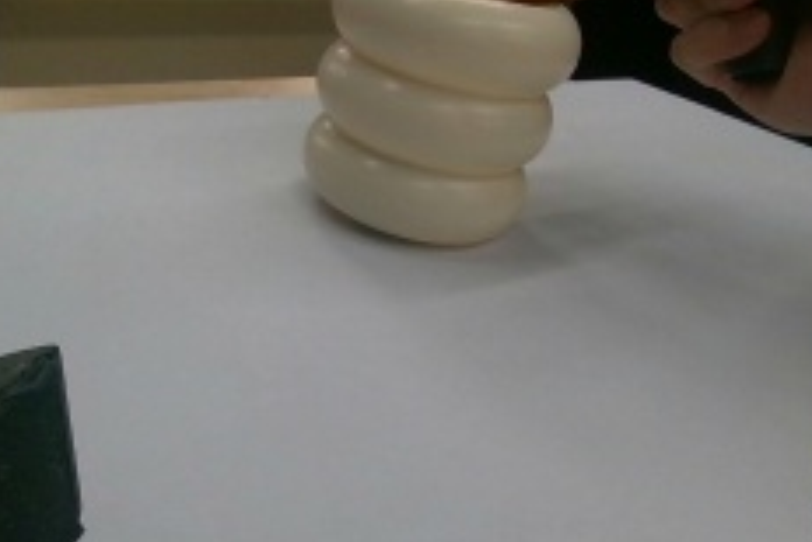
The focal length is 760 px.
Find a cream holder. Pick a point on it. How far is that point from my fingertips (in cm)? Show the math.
Where the fingertips would meet: pixel (435, 374), depth ≈ 11.2 cm
Cream holder: pixel (446, 61), depth ≈ 28.2 cm
Ahead = object depth - fingertip depth = 28.2 - 11.2 = 17.0 cm
Right of the fingertips ≈ 1.9 cm
Down from the fingertips ≈ -11.4 cm
Total distance = sqrt(ahead^2 + right^2 + down^2) = sqrt(17.0^2 + 1.9^2 + (-11.4)^2) = 20.6 cm
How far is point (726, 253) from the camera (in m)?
0.379
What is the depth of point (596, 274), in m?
0.332
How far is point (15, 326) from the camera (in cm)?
23.0
